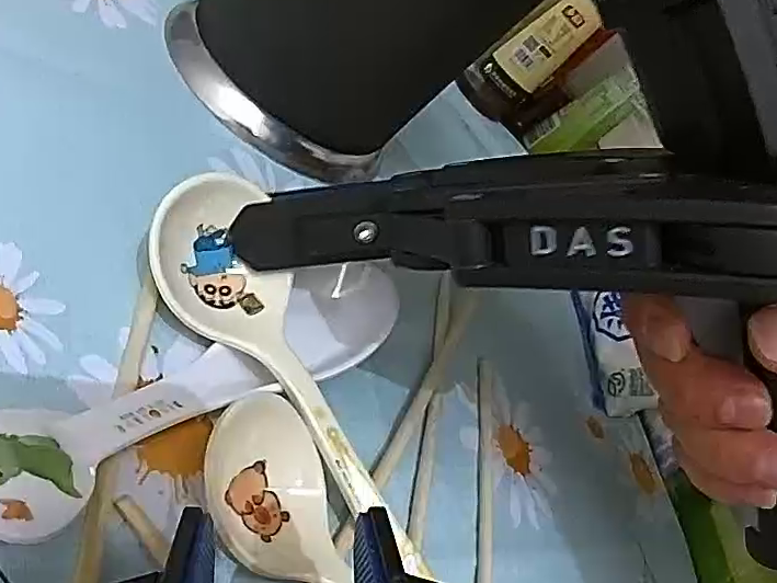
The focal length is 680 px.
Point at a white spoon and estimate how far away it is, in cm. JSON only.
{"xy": [263, 461], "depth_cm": 17.2}
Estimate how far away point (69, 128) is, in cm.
19.6
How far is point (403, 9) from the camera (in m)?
0.22
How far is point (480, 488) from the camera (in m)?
0.24
